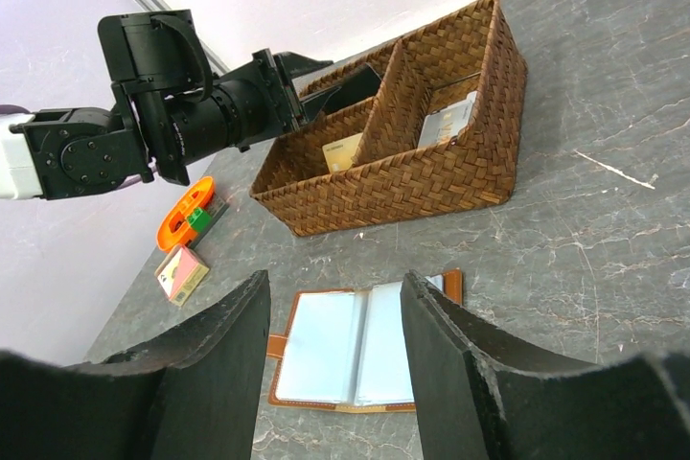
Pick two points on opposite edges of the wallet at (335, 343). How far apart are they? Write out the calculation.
Real span ≈ 10.1 cm
Edges: (330, 290), (342, 411)
Span in the image = √((342 − 330)² + (411 − 290)²) = 122 px
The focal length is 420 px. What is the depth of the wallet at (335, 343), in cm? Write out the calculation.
Distance = focal length × real span / span in the image = 420 × 10.1 / 122 = 34.8 cm
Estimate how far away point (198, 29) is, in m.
0.87
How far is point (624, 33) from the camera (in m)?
0.36
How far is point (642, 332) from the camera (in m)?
0.23
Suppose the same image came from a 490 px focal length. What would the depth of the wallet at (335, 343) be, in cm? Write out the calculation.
Distance = focal length × real span / span in the image = 490 × 10.1 / 122 = 40.6 cm
